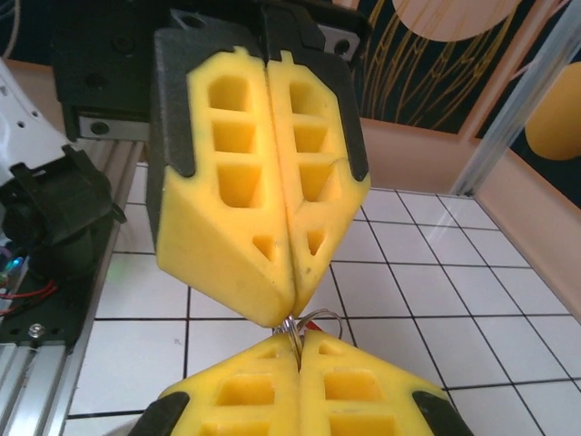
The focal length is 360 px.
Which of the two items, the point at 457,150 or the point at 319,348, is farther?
the point at 457,150

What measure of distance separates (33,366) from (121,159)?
0.363 metres

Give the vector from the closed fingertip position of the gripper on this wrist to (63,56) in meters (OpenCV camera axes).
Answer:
(-0.066, -0.080, 0.006)

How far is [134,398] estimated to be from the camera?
338 mm

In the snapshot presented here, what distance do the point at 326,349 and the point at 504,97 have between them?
2.706ft

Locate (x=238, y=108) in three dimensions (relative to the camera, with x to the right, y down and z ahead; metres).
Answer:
(-0.013, -0.029, 0.092)

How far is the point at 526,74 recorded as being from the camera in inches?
27.17

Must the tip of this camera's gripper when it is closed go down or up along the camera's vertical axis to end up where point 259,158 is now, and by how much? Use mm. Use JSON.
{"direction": "up", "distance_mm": 49}

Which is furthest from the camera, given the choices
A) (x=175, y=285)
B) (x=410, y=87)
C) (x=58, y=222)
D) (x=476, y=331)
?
(x=410, y=87)

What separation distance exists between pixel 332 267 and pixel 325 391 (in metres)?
0.473

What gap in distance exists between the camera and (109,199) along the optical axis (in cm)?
37.1

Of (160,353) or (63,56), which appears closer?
(63,56)

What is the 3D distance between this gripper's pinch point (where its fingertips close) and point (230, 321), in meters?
0.350

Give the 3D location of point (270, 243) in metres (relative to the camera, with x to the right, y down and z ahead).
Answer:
(-0.004, 0.005, 0.079)

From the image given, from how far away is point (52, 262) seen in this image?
0.374 meters

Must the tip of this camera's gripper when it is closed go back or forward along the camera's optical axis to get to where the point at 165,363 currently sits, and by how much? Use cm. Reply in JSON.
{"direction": "forward", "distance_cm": 27.6}

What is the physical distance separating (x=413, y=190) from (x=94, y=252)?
0.674m

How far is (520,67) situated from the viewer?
0.687m

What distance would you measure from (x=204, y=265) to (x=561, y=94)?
2.712ft

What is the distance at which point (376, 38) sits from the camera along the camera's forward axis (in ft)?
2.012

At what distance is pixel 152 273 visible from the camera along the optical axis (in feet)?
1.473

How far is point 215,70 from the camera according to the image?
8.6 cm

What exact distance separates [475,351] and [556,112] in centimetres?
50.0

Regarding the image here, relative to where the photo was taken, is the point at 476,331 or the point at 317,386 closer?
the point at 317,386

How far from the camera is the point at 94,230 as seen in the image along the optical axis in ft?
1.543

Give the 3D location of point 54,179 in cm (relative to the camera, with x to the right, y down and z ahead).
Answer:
(-21.8, -3.9, 32.9)

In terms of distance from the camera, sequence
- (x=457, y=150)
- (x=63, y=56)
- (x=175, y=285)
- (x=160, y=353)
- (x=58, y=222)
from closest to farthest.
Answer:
(x=63, y=56), (x=58, y=222), (x=160, y=353), (x=175, y=285), (x=457, y=150)
